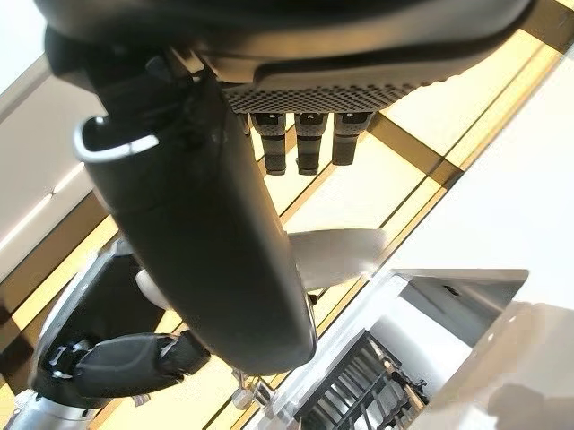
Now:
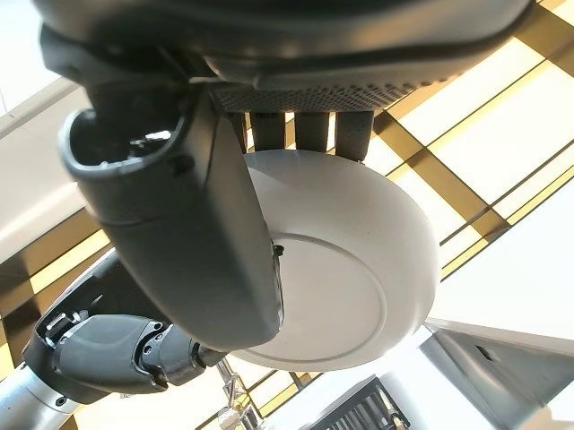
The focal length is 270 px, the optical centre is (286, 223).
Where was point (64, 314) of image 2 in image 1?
[63, 347]
